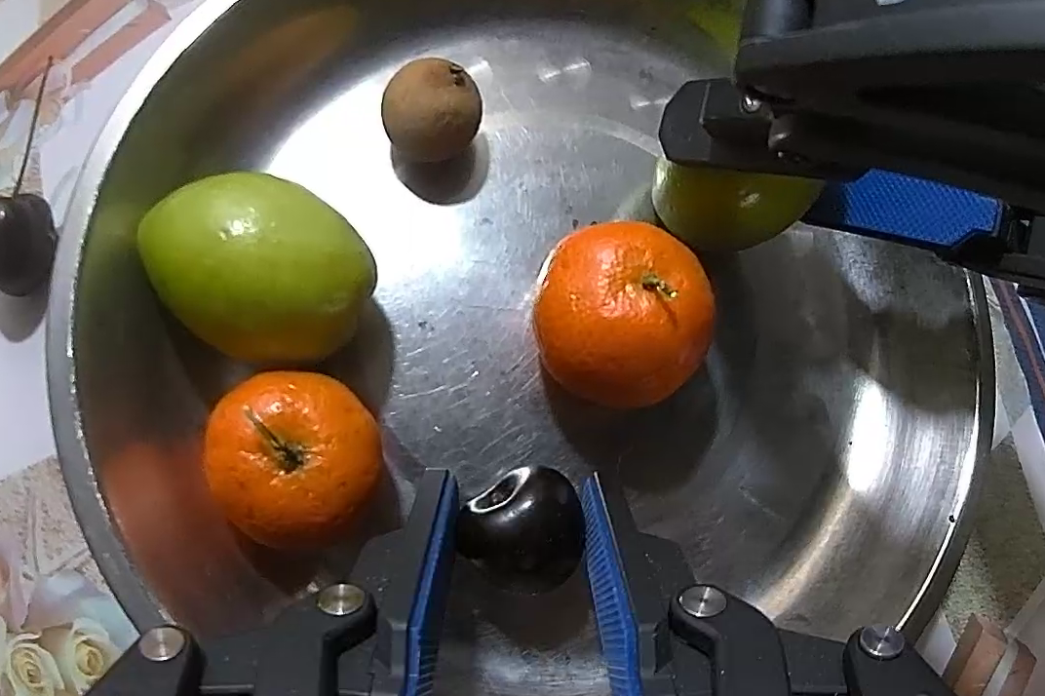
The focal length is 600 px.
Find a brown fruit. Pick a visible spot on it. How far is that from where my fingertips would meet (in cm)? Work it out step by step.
Where the fingertips would meet: pixel (512, 484), depth: about 13.1 cm
Brown fruit: pixel (431, 109), depth: about 13.3 cm
Forward = object depth - fingertip depth = 13.3 - 13.1 = 0.2 cm
Right of the fingertips: about -1.9 cm
Down from the fingertips: about -8.6 cm
Total distance = sqrt(forward^2 + right^2 + down^2) = sqrt(0.2^2 + (-1.9)^2 + (-8.6)^2) = 8.8 cm
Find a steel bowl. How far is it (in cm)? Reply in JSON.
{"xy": [112, 188], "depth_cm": 10.8}
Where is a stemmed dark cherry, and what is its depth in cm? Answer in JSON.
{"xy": [15, 244], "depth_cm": 11.0}
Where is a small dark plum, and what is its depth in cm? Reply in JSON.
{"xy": [521, 525], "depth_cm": 11.1}
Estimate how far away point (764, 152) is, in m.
0.10
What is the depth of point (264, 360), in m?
0.12
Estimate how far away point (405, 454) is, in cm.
13.4
